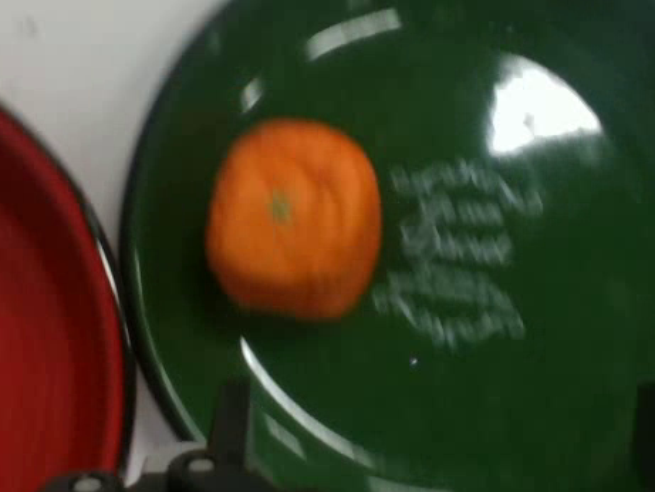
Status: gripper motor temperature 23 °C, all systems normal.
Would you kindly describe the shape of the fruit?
It is roughly round, with slightly flattened sides.
Please give distance of the green plate near column 608, row 361 from the orange fruit near column 296, row 219.
I get 12.6 centimeters.
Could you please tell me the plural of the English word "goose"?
Geese
does pixel column 240, row 332 sit further than 20 centimeters away from the lens
Yes or no?
yes
the depth at the orange fruit near column 296, row 219?
Around 26.6 centimeters.
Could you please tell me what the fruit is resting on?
The fruit is resting on a plate with some pale writing or drawing on it.
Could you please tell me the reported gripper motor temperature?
23 °C
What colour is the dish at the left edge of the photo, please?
Red
